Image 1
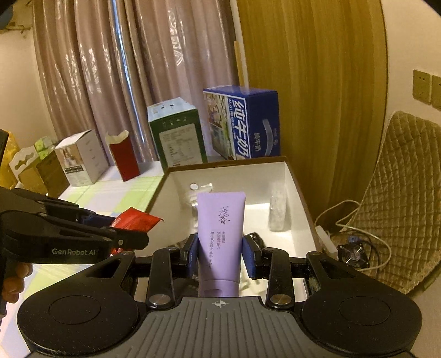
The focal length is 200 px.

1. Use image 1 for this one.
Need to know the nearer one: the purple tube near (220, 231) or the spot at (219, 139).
purple tube near (220, 231)
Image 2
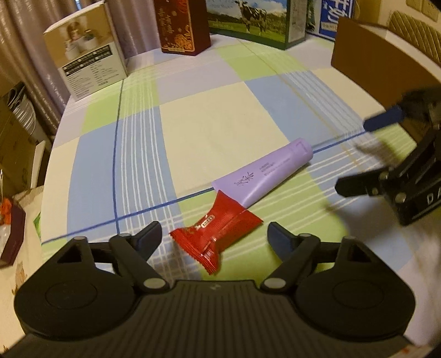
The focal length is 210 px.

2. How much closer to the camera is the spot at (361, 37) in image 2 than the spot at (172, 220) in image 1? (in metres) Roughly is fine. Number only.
0.19
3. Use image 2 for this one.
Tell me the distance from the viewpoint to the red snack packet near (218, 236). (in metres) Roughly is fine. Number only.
0.16
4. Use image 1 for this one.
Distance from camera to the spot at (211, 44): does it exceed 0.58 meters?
Yes
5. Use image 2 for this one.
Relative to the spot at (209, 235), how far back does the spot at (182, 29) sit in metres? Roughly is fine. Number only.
0.19
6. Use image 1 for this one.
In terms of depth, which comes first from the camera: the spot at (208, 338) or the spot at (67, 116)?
spot at (208, 338)
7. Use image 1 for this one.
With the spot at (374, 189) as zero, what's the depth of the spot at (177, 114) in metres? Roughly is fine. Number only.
-0.10
